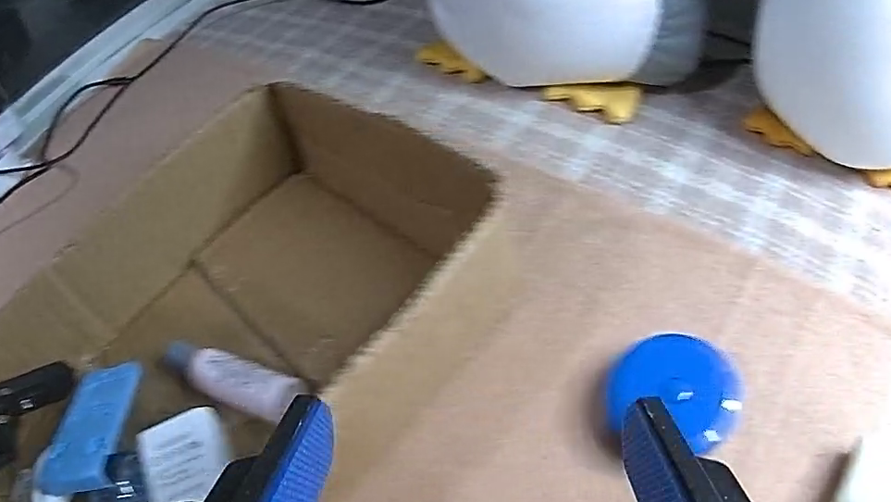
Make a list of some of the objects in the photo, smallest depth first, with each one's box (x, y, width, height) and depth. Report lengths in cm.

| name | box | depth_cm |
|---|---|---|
| blue round lid | [607, 333, 136, 121] | 19.3 |
| white bottle | [164, 342, 146, 82] | 20.7 |

